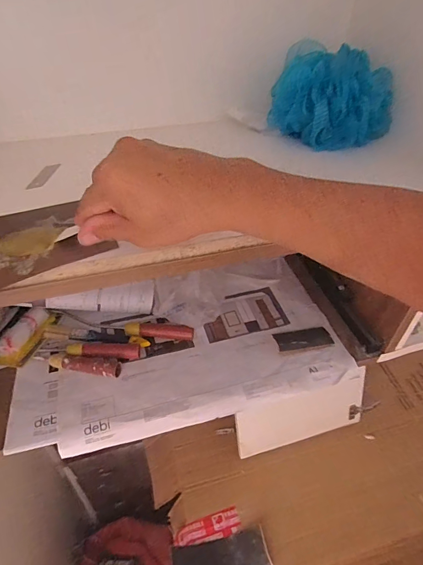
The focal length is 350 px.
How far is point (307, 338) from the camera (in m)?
0.606
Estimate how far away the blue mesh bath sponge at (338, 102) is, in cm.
48.8
